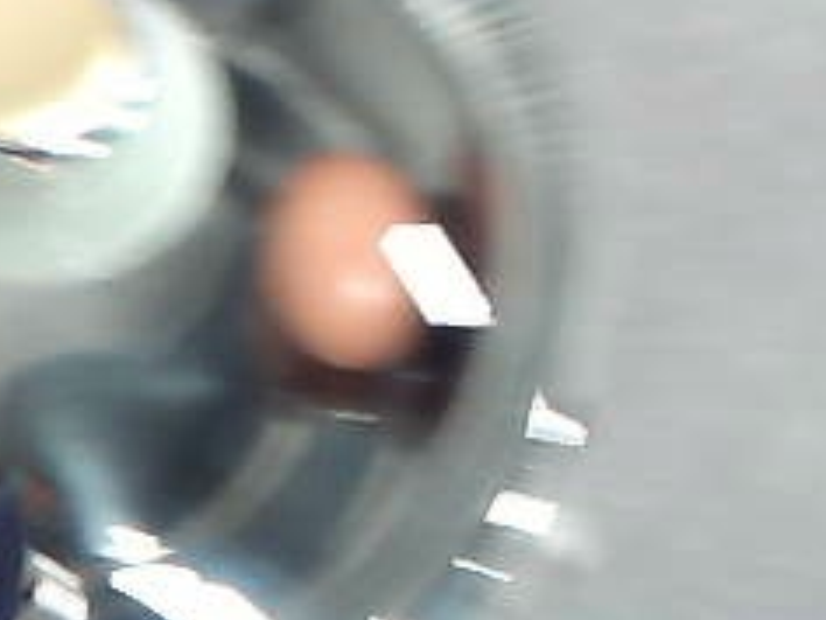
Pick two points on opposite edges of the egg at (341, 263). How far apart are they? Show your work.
Physical size: about 5.6 cm
Edge pixels: (336, 365), (348, 155)
Apparent size = sqrt((348 - 336)^2 + (365 - 155)^2) = 210 px
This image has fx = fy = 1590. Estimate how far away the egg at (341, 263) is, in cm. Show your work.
Depth = focal length * physical size / apparent size = 1590 * 5.6 / 210 = 42.4 cm
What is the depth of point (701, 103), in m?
0.537
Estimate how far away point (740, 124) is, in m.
0.536
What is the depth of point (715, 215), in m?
0.521
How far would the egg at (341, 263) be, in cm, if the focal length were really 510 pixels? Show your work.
Depth = focal length * physical size / apparent size = 510 * 5.6 / 210 = 13.6 cm
